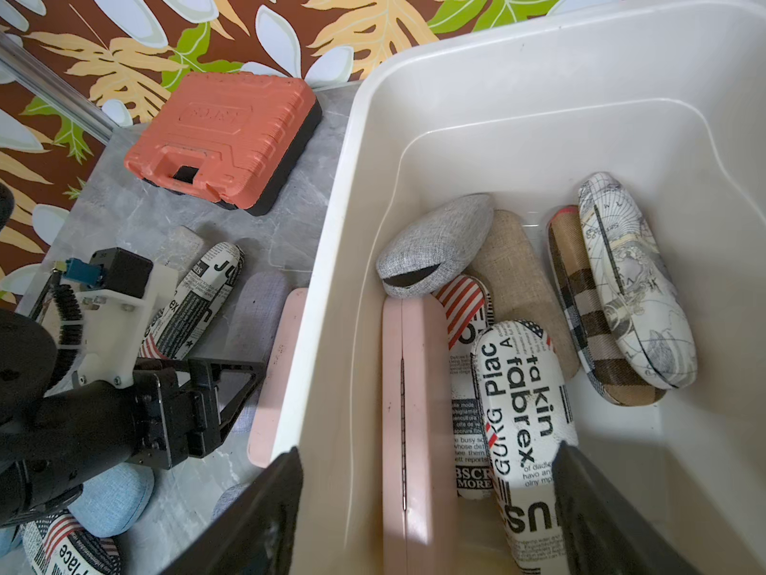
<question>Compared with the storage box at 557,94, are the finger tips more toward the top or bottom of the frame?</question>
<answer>bottom</answer>
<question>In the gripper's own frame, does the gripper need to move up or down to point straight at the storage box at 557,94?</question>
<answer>up</answer>
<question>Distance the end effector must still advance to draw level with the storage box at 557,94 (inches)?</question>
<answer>7.2</answer>
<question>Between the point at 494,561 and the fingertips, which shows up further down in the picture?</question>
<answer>the point at 494,561</answer>
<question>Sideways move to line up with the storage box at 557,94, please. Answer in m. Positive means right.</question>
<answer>0.091</answer>
